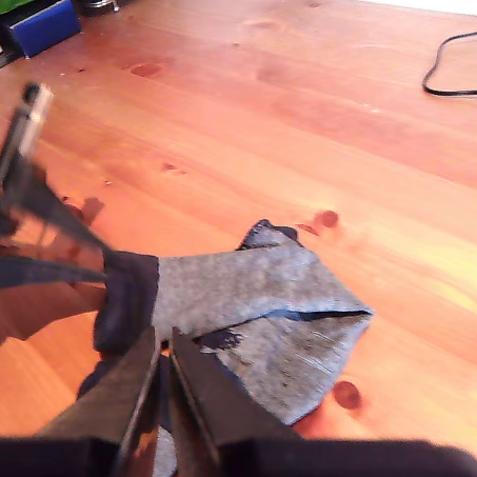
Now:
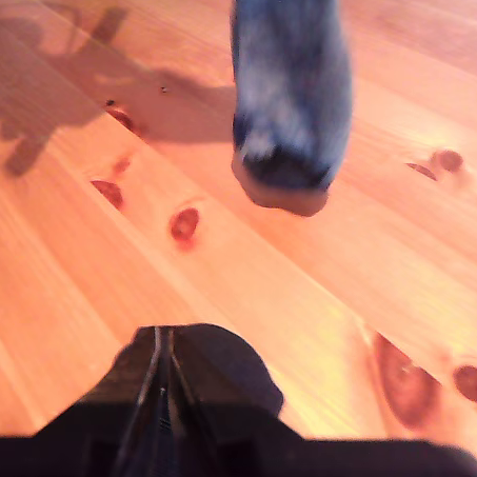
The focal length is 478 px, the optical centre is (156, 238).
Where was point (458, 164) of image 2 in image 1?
[335, 221]
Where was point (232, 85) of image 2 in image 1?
[161, 174]
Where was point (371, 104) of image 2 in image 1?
[269, 179]
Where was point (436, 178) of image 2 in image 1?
[318, 234]
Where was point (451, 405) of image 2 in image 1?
[331, 414]
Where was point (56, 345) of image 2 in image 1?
[26, 408]
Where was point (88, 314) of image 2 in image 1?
[52, 378]
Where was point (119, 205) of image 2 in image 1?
[74, 284]
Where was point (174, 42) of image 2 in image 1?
[114, 142]
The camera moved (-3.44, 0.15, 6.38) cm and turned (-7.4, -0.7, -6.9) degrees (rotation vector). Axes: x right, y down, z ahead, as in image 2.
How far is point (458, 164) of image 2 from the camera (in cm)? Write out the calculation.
Match in image 1: (335, 221)
Lens distortion: small
Corrected for the turn = (335, 221) rotated by (7.4, 0.7, 6.9) degrees = (348, 181)
Shift in x = 348 - 458 = -110 px
Pixels from centre = 348 - 156 = 192 px
Depth = (focal length × move right - pixels from centre × move ahead) / shift = (478 × (-3.44) - 192 × 6.38) / (-110) = (-1644.32 - 1224.96) / (-110) = -2869.28 / (-110) = 26.1 cm
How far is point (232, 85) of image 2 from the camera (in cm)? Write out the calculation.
Match in image 1: (161, 174)
Lens distortion: small
Corrected for the turn = (161, 174) rotated by (7.4, 0.7, 6.9) degrees = (179, 111)
Shift in x = 179 - 232 = -53 px
Pixels from centre = 179 - 156 = 23 px
Depth = (focal length × move right - pixels from centre × move ahead) / shift = (478 × (-3.44) - 23 × 6.38) / (-53) = (-1644.32 - 146.74) / (-53) = -1791.06 / (-53) = 33.8 cm
